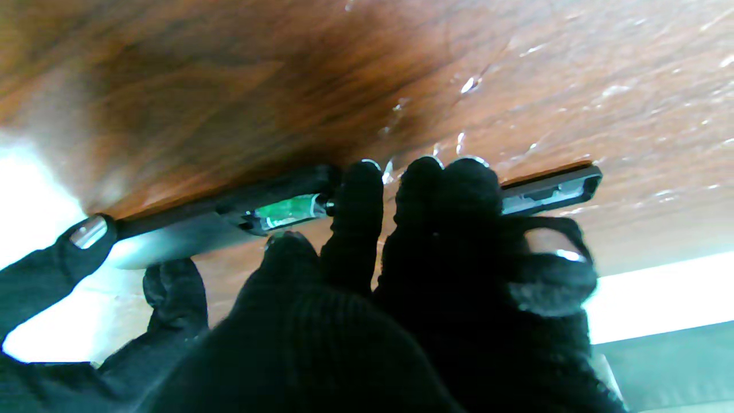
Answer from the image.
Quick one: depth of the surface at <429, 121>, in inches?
It's roughly 4.9 inches from the lens.
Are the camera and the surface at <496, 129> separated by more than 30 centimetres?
No.
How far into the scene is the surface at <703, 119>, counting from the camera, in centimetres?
I'd say 14.0 centimetres.
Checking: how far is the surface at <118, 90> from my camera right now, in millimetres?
The camera is 97 millimetres from the surface at <118, 90>.
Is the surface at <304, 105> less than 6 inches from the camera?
Yes.
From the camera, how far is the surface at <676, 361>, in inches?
Somewhere near 15.2 inches.
